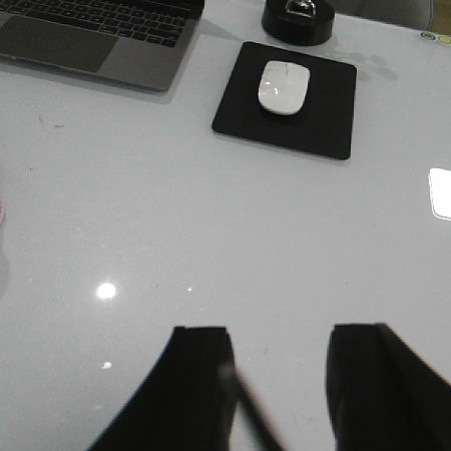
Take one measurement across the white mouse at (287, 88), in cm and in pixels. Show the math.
Physical span ≈ 5.8 cm
Endpoints: (259, 82), (305, 93)
Span in the image = √((305 - 259)² + (93 - 82)²) = 47 px
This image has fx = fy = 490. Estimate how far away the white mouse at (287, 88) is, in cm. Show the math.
Depth = focal length · physical span / span in the image = 490 · 5.8 / 47 = 60.5 cm
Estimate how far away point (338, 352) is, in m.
0.101
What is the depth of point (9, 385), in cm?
35.4
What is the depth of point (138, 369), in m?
0.376
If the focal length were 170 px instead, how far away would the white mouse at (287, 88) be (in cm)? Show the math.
Depth = focal length · physical span / span in the image = 170 · 5.8 / 47 = 21.0 cm
